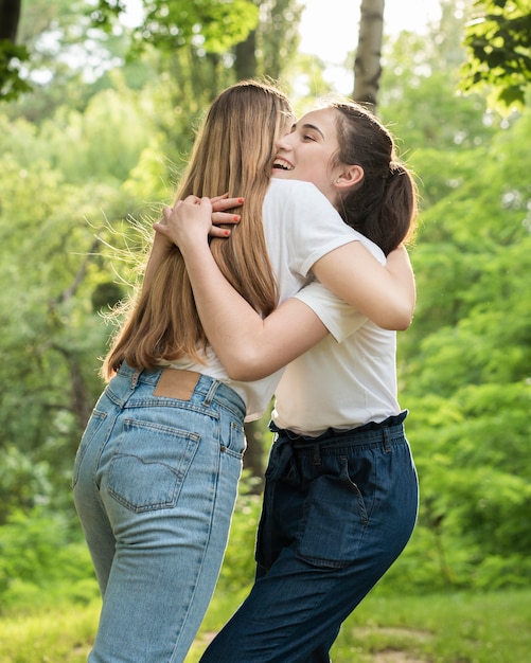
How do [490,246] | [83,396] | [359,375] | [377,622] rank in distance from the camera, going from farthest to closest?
[83,396]
[490,246]
[377,622]
[359,375]

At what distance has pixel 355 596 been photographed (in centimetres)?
214

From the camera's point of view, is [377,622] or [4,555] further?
[4,555]

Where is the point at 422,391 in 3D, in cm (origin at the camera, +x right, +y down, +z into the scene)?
(201, 77, 1147)

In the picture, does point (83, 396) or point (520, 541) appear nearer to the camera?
point (520, 541)

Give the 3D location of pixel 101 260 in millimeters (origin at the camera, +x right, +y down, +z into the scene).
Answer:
(-2643, -1151, 14367)

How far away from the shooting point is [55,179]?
1480cm

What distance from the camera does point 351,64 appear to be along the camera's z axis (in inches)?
777

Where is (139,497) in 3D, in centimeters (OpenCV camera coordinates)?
(-25, 33, 178)

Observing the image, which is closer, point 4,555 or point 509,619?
point 509,619

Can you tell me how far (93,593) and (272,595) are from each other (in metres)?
7.32

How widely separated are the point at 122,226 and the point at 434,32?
888 cm

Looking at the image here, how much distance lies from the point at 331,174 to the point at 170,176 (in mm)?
10522

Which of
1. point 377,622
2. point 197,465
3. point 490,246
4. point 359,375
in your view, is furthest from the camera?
point 490,246

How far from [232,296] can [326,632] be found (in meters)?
0.86

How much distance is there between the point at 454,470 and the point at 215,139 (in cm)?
778

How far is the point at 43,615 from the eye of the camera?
634cm

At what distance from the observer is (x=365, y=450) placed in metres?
2.14

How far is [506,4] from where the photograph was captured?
4355 mm

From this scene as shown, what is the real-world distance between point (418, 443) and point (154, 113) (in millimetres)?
7318

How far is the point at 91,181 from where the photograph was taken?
1650cm

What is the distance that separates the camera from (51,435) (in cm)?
1438

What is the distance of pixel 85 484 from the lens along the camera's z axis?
1.93m
